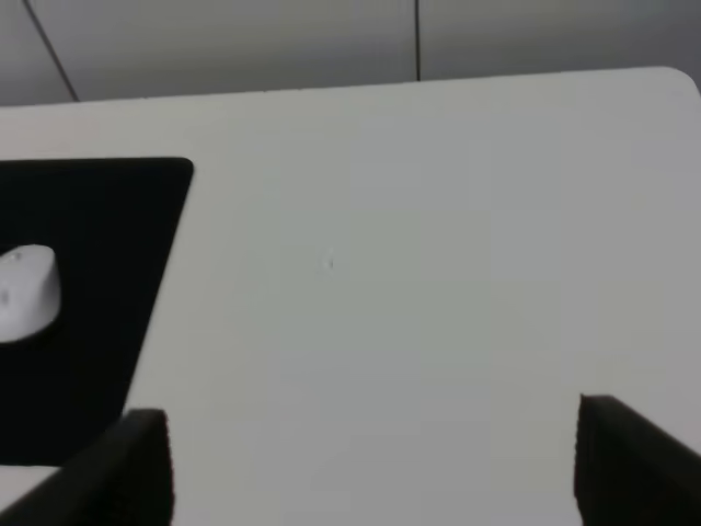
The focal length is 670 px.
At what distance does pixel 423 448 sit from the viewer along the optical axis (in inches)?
17.89

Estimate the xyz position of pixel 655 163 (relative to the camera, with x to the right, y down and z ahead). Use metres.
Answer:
(0.272, -0.090, 0.606)

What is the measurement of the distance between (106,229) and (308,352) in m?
0.229

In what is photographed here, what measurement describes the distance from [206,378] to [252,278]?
9.5 cm

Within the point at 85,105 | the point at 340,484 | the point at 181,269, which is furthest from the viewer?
the point at 85,105

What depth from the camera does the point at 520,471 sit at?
0.440 m

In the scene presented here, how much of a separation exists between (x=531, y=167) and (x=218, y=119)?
0.317 meters

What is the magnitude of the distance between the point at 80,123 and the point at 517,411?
1.716 ft

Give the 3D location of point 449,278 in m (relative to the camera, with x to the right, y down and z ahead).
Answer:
(0.078, 0.012, 0.542)

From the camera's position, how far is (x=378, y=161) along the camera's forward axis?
24.94 inches

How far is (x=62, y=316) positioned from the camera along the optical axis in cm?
54.0

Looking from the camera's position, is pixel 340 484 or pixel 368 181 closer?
pixel 340 484

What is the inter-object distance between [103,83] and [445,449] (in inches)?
24.65

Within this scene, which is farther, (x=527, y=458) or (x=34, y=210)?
(x=34, y=210)

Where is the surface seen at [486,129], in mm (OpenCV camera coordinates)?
(130, -130, 650)

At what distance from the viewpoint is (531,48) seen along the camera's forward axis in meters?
0.767

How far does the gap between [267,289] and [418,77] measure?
1.242 ft

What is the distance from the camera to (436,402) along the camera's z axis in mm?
474

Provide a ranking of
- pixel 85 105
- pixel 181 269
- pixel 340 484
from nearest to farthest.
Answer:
pixel 340 484 → pixel 181 269 → pixel 85 105

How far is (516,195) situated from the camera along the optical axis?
1.946ft

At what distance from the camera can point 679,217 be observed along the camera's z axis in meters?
0.565

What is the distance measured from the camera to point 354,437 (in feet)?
1.517

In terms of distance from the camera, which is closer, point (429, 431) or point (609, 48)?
point (429, 431)
